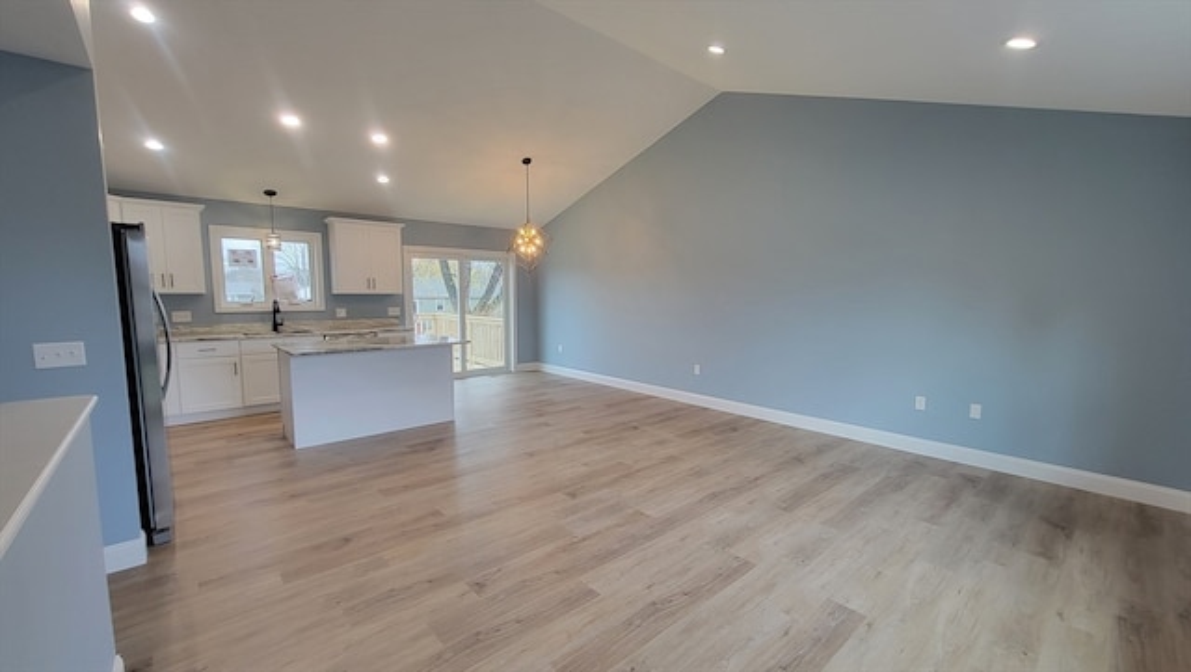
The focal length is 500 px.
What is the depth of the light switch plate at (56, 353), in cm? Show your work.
Endpoints: (33, 356), (86, 353)
Actual span ≈ 24.7 cm
Span in pixels = √((86 − 33)² + (356 − 353)²) = 53 px
Distance = focal length × actual span / span in pixels = 500 × 24.7 / 53 = 233.0 cm
